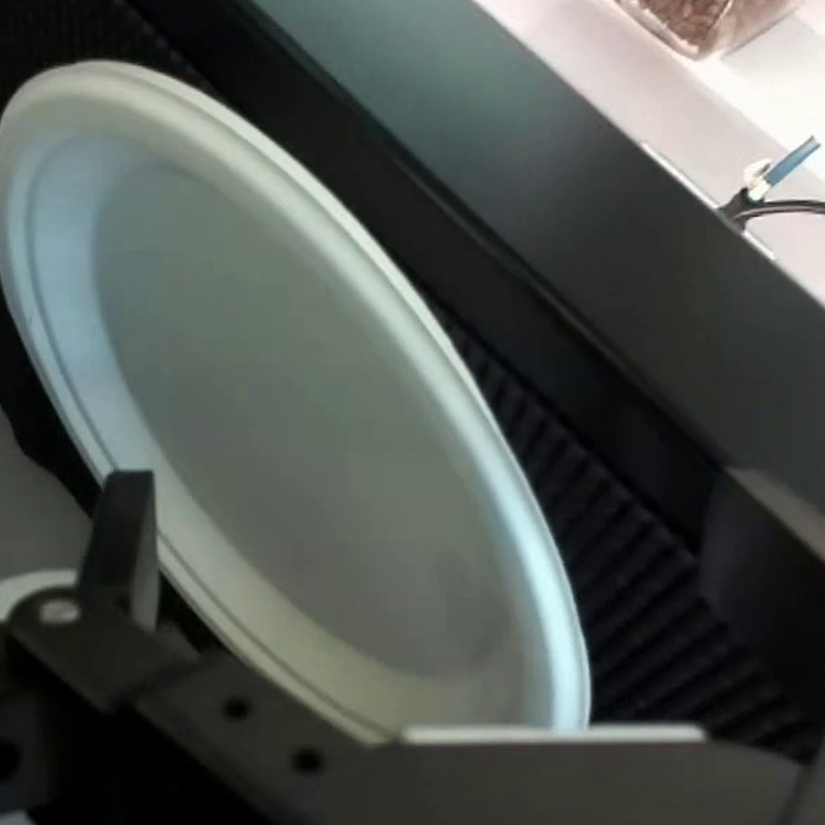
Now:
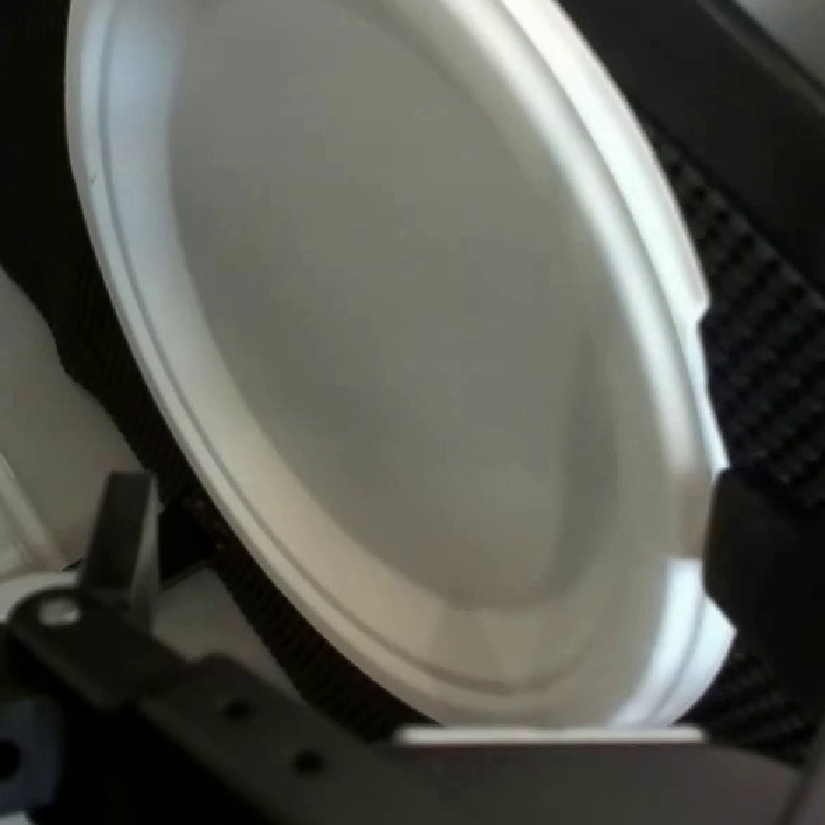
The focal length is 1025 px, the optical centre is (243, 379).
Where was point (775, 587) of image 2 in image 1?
on the gripper
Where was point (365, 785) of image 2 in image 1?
on the gripper
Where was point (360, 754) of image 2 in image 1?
on the gripper
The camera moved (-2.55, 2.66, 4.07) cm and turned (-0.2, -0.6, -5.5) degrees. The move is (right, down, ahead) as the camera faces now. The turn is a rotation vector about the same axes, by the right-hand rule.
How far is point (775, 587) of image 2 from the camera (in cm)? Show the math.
In image 1: it moves with the camera, so can't triangulate
Estimated depth ≈ 14.0 cm
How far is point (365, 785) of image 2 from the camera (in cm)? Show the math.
In image 1: it moves with the camera, so can't triangulate
Estimated depth ≈ 8.0 cm
